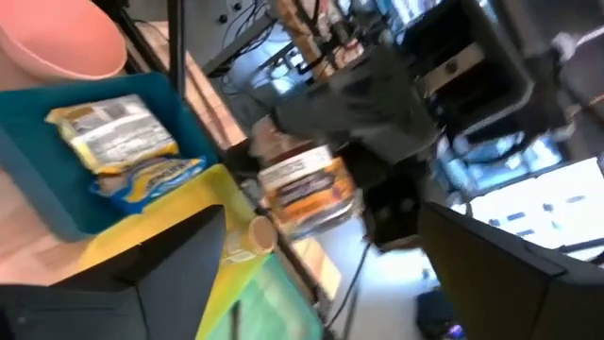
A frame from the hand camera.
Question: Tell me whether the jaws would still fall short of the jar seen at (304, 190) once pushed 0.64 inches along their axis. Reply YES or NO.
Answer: YES

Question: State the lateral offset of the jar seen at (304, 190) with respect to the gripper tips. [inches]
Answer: left by 0.4 inches

